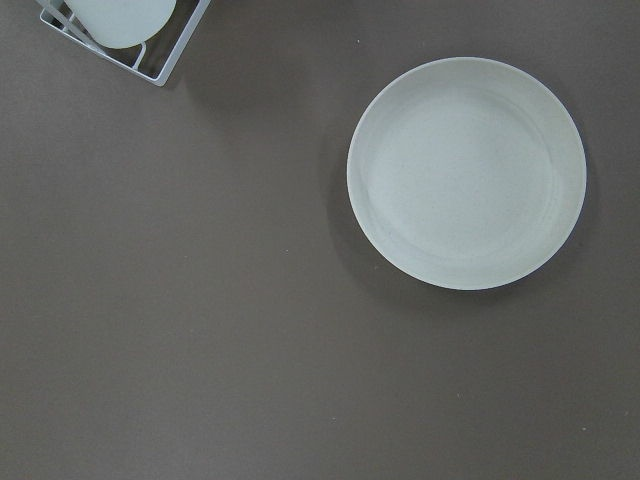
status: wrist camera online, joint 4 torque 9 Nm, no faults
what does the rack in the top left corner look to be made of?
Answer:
White coated wire, probably metal
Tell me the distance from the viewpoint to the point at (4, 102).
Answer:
44.5 cm.
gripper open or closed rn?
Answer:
Can't tell, no gripper fingers or jaws are visible in this photo.
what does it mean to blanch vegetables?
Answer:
Boil briefly, then chill in ice water
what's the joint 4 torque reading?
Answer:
Joint 4 torque is 9 Nm.
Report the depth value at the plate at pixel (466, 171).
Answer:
41.6 cm.
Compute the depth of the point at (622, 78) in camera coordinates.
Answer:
41.5 cm.
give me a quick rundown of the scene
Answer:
A pale round dish with a raised rim sits on a plain dark grey-brown surface, toward the upper right. In the top left corner, part of a white rack is visible with a pale rounded item in it. The rest of the surface is mostly clear apart from a few tiny specks.
